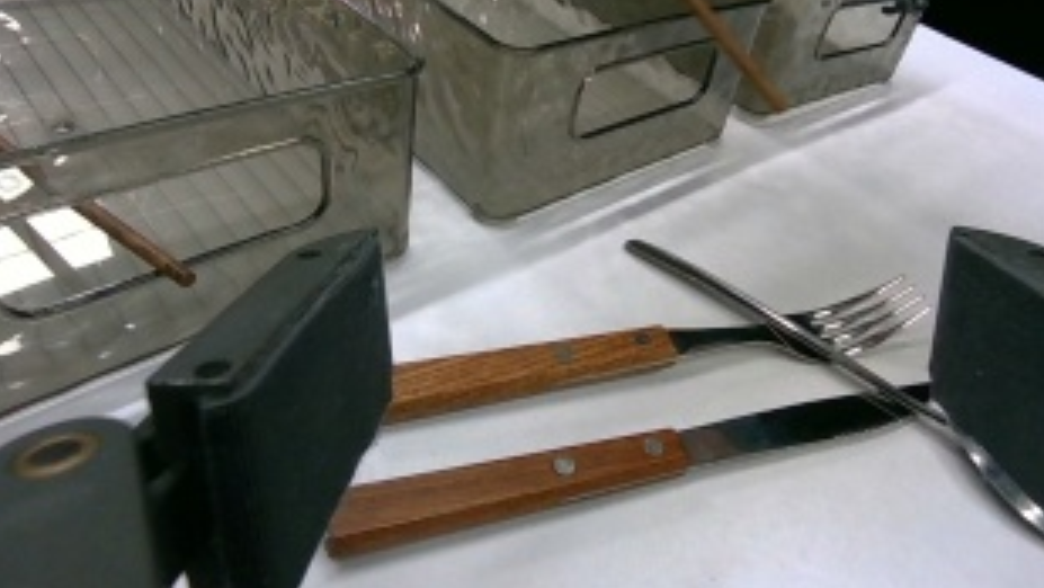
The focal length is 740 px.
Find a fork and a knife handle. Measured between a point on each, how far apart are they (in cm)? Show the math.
Fork: pixel (454, 383), depth ≈ 21.4 cm
Knife handle: pixel (417, 508), depth ≈ 18.4 cm
Difference in the image plane ≈ 2.5 cm
Depth difference = 21.4 − 18.4 = 3.0 cm
Straight-line distance = √(difference in the image plane² + depth difference²) = √(2.5² + 3.0²) = 3.9 cm
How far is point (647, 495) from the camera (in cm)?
20.8
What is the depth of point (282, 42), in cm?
28.9
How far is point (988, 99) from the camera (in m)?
0.488
